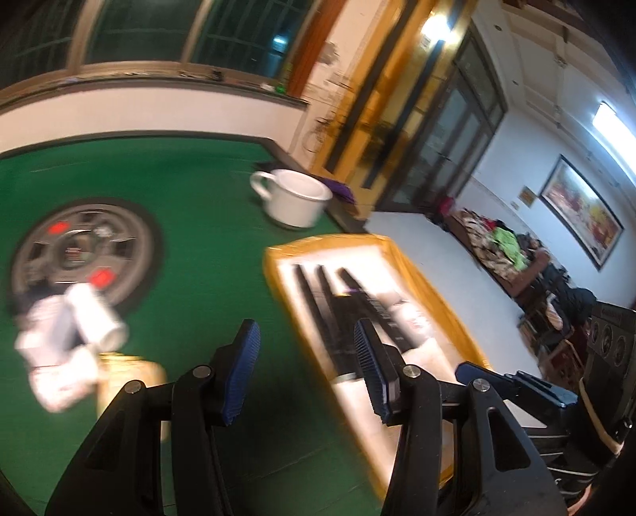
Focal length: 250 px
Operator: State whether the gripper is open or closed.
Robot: Open
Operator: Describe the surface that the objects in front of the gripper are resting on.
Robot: A green tabletop
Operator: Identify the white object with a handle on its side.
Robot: It is a white mug.
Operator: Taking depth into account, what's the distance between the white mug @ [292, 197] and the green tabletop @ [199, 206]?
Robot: 13.6 cm
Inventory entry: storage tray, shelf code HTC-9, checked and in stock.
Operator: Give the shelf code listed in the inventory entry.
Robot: HTC-9
